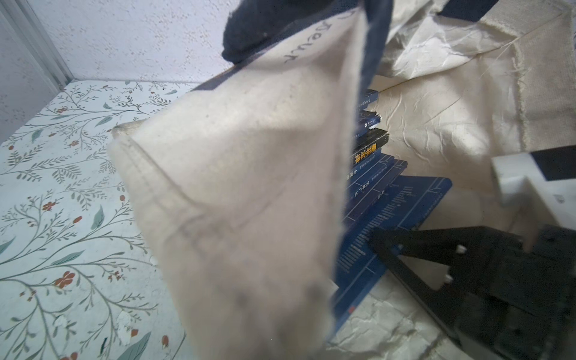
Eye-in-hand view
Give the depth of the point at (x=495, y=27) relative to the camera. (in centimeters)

Approximately 17.8 cm.

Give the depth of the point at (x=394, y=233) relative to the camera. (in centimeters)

Approximately 16.5 cm.

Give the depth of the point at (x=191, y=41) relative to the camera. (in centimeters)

Approximately 44.0 cm.

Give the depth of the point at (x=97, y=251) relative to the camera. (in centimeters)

Approximately 22.2 cm.

